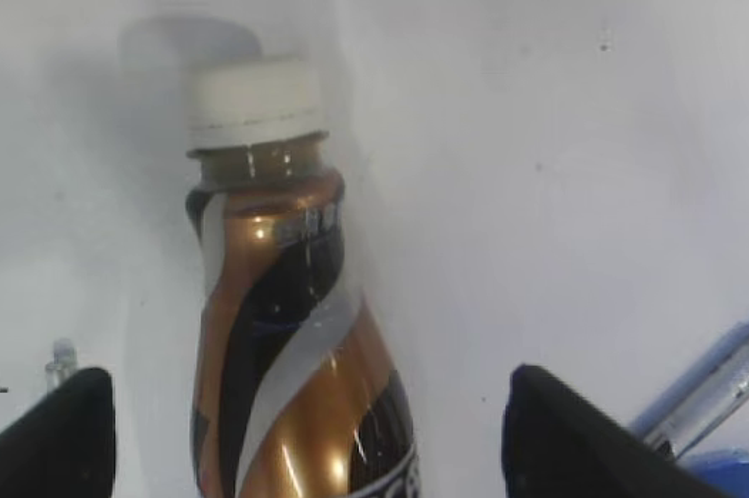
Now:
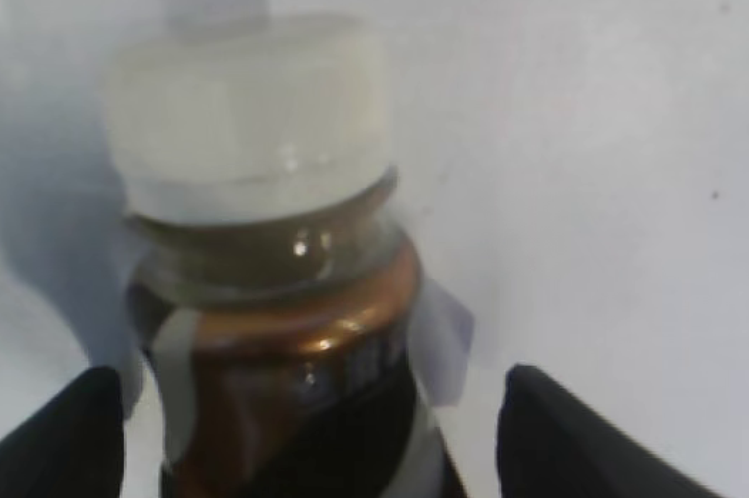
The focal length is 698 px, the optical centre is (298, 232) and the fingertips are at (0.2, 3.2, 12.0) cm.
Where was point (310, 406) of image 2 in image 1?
[282, 243]
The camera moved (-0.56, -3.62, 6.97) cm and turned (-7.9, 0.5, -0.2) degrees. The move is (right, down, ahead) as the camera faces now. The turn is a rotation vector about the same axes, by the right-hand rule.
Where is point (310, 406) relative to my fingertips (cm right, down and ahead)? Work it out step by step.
Match in image 1: (282, 243)
Lens distortion: small
Without the rotation = (282, 243) rotated by (7.9, -0.5, 0.2) degrees = (276, 146)
Parallax in y = 146 - 406 = -260 px
Pixels from centre = 146 - 232 = -86 px
Depth = (focal length · move down - pixels from centre · move ahead) / parallax = (698 · (-3.62) - (-86) · 6.97) / (-260) = (-2526.76 - (-599.42)) / (-260) = -1927.34 / (-260) = 7.4 cm
Right of the camera = (x - centre x) · depth / focal length = (310 - 298) · 7.4 / 698 = 0.1 cm
Down from the camera = (y - centre y) · depth / focal length = (406 - 232) · 7.4 / 698 = 1.8 cm
From the fingertips = (right, down, depth) - fingertips = (0.1, 1.8, 7.4) - (0.2, 3.2, 12.0) = (-0.1, -1.4, -4.6) cm
Would closing now pinch that exact spot? no
